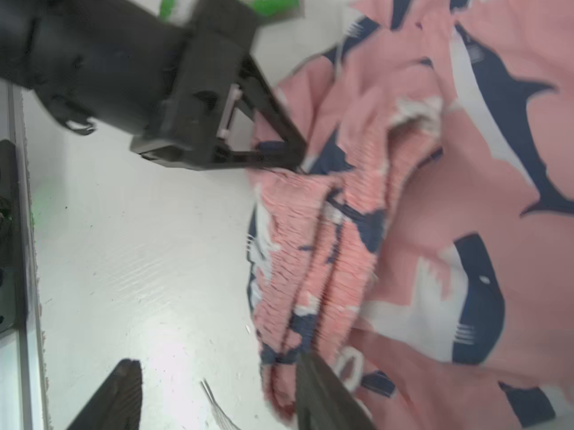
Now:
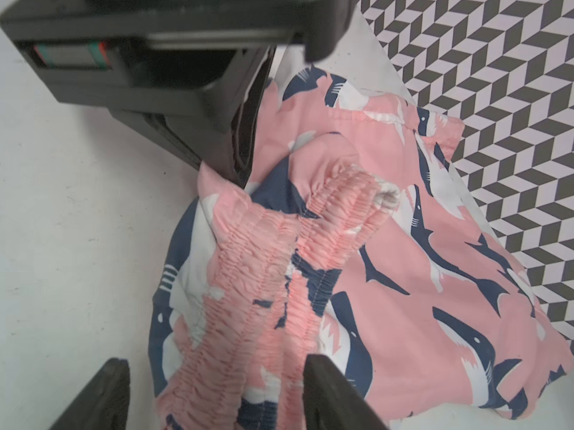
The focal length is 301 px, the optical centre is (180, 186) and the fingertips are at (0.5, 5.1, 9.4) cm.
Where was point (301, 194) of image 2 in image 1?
[345, 150]
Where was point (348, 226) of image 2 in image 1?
[376, 167]
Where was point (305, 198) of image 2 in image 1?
[347, 153]
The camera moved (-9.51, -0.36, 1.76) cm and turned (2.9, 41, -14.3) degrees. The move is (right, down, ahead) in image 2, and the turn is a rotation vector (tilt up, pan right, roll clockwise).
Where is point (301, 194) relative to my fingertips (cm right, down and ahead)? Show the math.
Same point in image 1: (345, 150)
Lens distortion: small
Without the rotation = (345, 150) rotated by (-2.9, -41, 14.3) degrees = (118, 180)
Shift in x = 118 - 301 = -183 px
Pixels from centre = 118 - 180 = -62 px
Depth = (focal length * move right - pixels from centre * move ahead) / shift = (301 * (-9.51) - (-62) * 1.76) / (-183) = (-2862.51 - (-109.12)) / (-183) = -2753.39 / (-183) = 15.0 cm
Right of the camera = (x - centre x) * depth / focal length = (301 - 180) * 15.0 / 301 = 6.0 cm
Down from the camera = (y - centre y) * depth / focal length = (194 - 186) * 15.0 / 301 = 0.4 cm
Offset = (right, down, depth) - fingertips = (6.0, 0.4, 15.0) - (0.5, 5.1, 9.4) = (5.5, -4.7, 5.6) cm
If I closed now, would that point be between the fingertips? no
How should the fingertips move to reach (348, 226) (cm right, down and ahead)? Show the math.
Same point in image 1: (376, 167)
Lens distortion: small
Without the rotation = (376, 167) rotated by (-2.9, -41, 14.3) degrees = (137, 201)
Shift in x = 137 - 348 = -211 px
Pixels from centre = 137 - 180 = -43 px
Depth = (focal length * move right - pixels from centre * move ahead) / shift = (301 * (-9.51) - (-43) * 1.76) / (-211) = (-2862.51 - (-75.68)) / (-211) = -2786.83 / (-211) = 13.2 cm
Right of the camera: about 7.4 cm
Down from the camera: about 1.6 cm
Offset = (right, down, depth) - fingertips = (7.4, 1.6, 13.2) - (0.5, 5.1, 9.4) = (6.9, -3.5, 3.8) cm
If I closed now, would that point be between the fingertips? no
